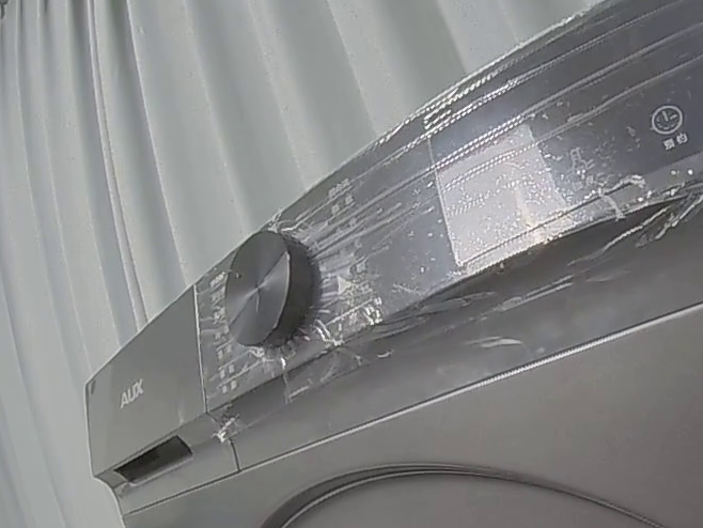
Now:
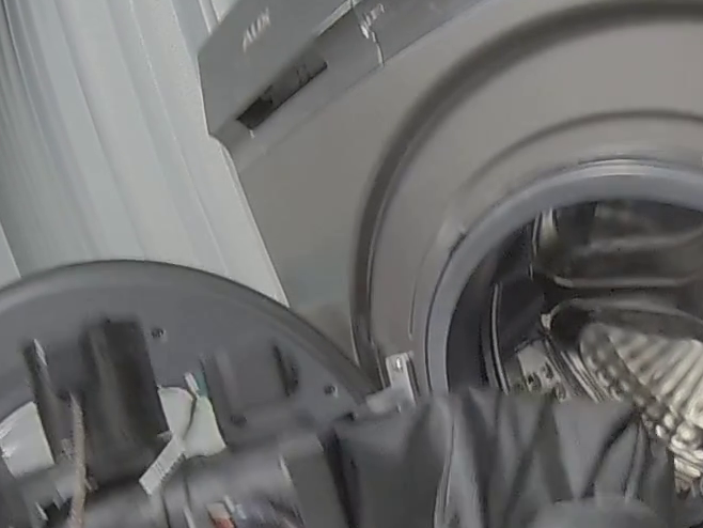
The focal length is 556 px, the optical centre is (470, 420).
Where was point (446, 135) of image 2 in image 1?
out of view
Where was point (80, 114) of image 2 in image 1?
[7, 342]
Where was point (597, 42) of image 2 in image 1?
[425, 492]
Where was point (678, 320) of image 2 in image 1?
out of view
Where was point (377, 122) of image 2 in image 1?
[238, 519]
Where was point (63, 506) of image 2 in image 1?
moved
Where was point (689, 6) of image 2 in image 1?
[504, 477]
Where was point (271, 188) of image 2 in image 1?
out of view
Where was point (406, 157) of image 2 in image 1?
out of view
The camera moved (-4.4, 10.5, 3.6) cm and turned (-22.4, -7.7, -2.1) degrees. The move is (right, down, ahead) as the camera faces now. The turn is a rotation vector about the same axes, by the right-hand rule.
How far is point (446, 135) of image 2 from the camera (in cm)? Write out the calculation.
Same point in image 1: out of view, so can't triangulate
Estimated depth: about 30.4 cm
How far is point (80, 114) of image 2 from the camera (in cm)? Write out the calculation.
Same point in image 1: (7, 342)
Lens distortion: too large to triangulate
Estimated depth: about 161.4 cm
